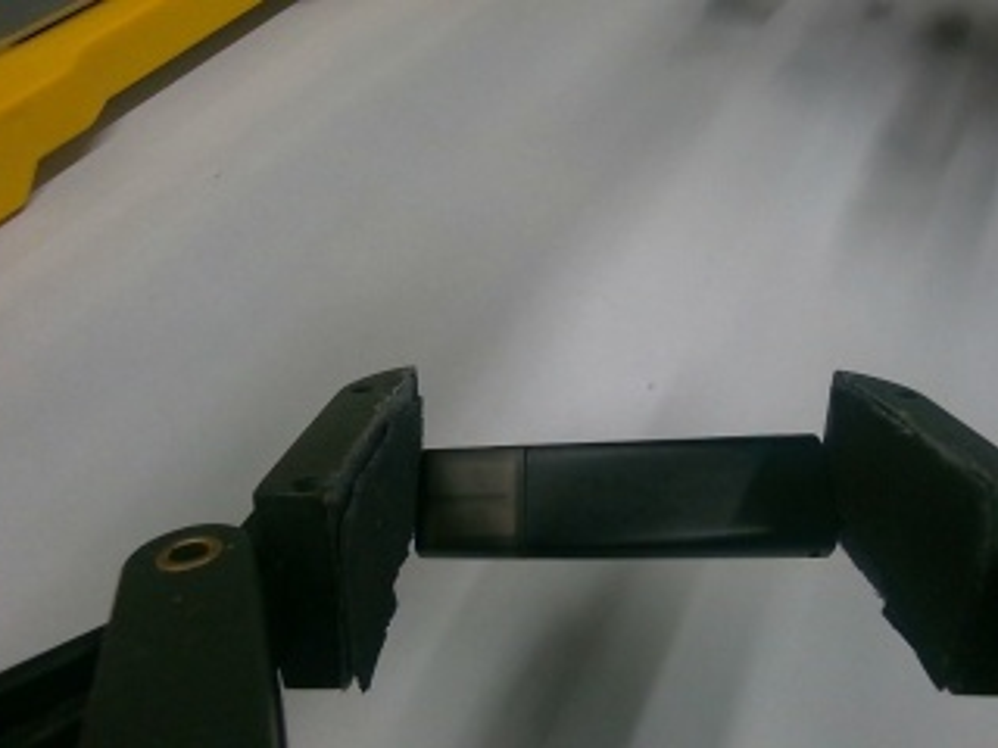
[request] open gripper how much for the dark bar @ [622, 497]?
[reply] 14 mm
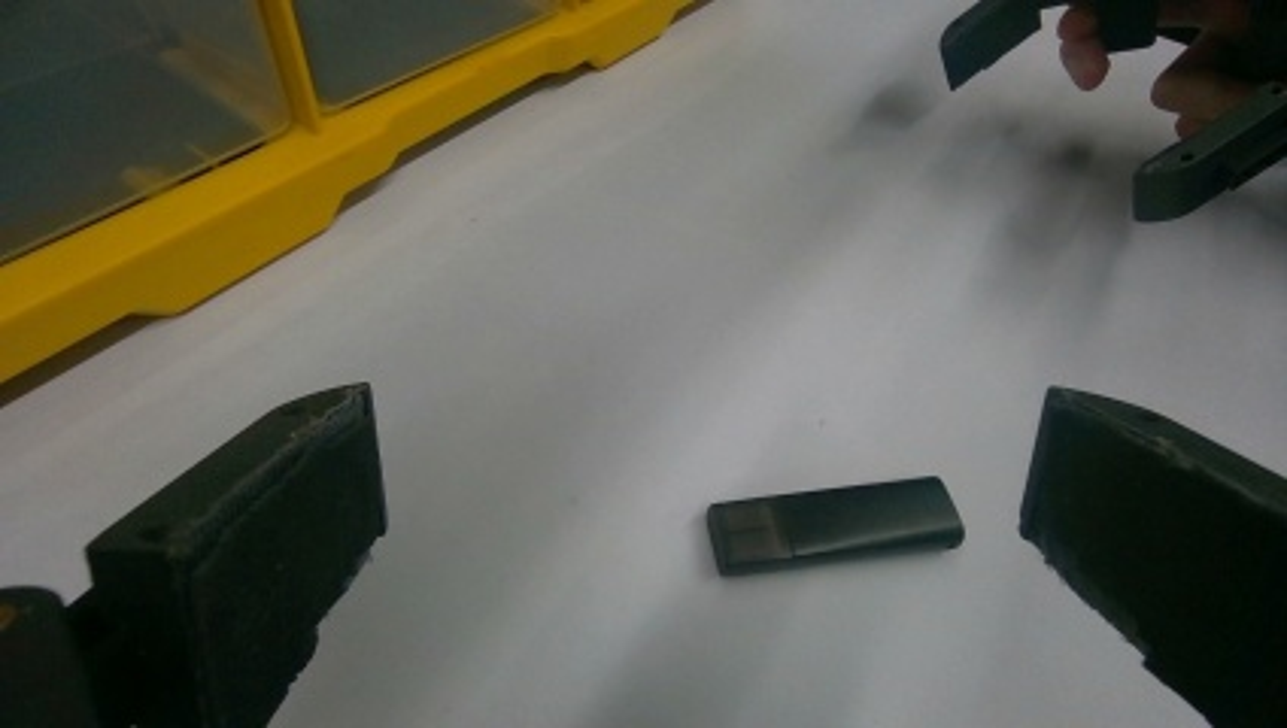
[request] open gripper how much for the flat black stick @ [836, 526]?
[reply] 16 mm
